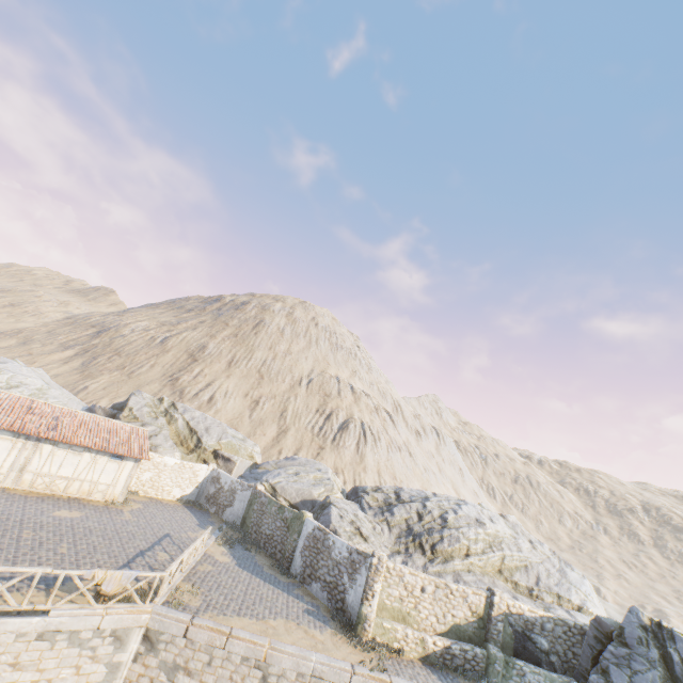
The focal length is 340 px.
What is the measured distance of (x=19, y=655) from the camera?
9.77m

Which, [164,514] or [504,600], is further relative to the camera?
[164,514]

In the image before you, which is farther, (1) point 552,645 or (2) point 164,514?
(2) point 164,514

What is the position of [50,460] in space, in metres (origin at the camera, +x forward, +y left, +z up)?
(20.00, 17.03, -6.97)

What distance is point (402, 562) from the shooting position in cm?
2027

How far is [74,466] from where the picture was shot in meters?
20.7

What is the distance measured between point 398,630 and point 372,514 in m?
10.4

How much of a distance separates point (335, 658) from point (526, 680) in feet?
30.1

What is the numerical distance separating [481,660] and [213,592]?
12.0m

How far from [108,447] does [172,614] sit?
13.1 metres

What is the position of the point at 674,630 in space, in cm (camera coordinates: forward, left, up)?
(1330, -1299, -1124)

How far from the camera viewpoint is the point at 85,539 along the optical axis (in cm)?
1576

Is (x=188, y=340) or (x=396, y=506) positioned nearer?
(x=396, y=506)

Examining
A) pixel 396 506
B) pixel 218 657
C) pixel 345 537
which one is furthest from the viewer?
pixel 396 506

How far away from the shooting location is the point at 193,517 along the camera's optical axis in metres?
24.3

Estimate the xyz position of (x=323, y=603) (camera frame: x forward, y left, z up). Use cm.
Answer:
(1708, 88, -1310)

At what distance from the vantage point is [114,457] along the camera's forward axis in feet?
72.2

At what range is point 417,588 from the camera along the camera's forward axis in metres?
16.1

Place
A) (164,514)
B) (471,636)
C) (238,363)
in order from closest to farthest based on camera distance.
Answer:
(471,636) < (164,514) < (238,363)

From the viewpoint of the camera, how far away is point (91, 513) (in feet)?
62.1

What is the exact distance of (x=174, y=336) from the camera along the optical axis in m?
70.1

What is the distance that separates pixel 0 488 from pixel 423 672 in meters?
22.8

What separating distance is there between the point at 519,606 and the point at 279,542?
13.3 metres
